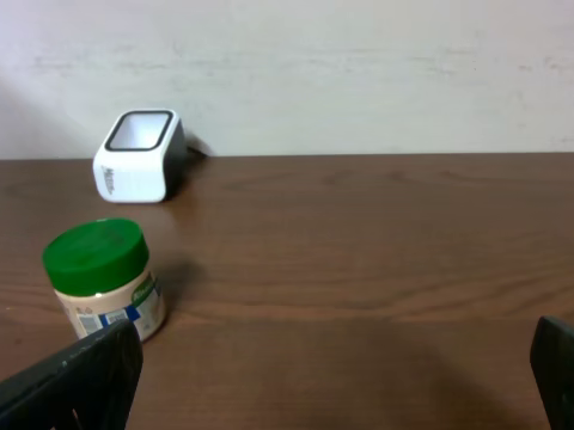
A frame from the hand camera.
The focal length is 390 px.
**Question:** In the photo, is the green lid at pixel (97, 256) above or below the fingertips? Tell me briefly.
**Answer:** The green lid at pixel (97, 256) appears above the fingertips in the photo.

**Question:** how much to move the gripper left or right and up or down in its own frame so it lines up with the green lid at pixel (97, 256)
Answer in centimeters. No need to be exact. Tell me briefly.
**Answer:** Shift 16 centimeters to the left and 6 centimeters down.

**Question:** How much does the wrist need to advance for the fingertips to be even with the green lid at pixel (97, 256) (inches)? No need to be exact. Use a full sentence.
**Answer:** Counting only the direction the gripper points, the green lid at pixel (97, 256) is ahead of the jaw tips by 6 inches.

